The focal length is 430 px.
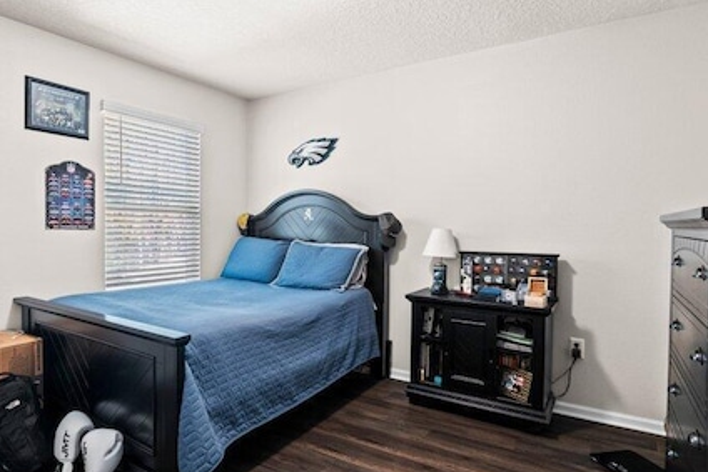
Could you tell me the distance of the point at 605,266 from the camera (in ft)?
9.35

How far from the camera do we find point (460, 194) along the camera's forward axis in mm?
3264

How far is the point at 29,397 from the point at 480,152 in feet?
10.2

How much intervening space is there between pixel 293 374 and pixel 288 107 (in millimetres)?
2599

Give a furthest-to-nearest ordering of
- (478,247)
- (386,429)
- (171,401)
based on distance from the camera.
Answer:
(478,247) > (386,429) > (171,401)

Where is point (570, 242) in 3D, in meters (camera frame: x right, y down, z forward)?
(1.37, 0.04, 2.94)

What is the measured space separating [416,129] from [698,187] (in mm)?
1732

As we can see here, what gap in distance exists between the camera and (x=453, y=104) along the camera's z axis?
10.7ft

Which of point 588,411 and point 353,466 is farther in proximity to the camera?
point 588,411

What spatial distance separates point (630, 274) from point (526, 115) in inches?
46.6

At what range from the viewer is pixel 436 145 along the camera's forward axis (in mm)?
3343

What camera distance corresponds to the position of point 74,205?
107 inches

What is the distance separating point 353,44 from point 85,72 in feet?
6.12

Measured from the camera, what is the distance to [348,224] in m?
3.61

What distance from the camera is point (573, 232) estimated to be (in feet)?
9.62

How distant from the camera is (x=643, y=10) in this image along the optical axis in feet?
8.74

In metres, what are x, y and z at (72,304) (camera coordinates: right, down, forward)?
(-1.66, 0.40, 2.34)

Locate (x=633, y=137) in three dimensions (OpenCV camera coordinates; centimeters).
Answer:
(165, -59, 277)

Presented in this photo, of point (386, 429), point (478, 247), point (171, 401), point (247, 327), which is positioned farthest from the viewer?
point (478, 247)

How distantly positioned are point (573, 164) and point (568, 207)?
0.92 ft

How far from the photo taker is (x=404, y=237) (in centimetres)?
347

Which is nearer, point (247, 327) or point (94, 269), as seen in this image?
point (247, 327)

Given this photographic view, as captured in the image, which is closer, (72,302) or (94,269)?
(72,302)
